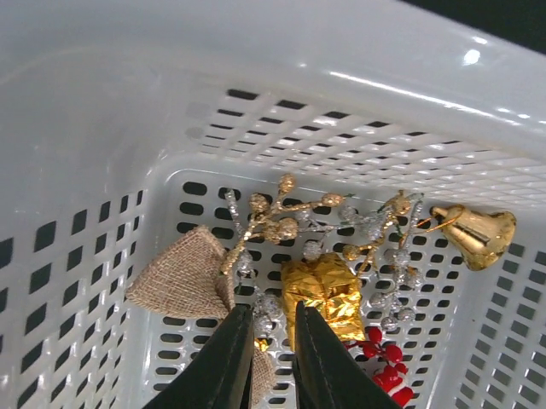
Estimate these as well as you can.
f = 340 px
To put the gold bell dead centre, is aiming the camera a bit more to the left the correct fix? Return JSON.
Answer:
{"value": "no"}
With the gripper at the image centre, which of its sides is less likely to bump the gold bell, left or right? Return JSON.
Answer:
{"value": "left"}
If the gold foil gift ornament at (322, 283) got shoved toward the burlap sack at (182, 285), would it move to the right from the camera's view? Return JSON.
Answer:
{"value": "no"}
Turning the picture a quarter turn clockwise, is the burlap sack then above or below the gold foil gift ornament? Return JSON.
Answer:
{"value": "above"}
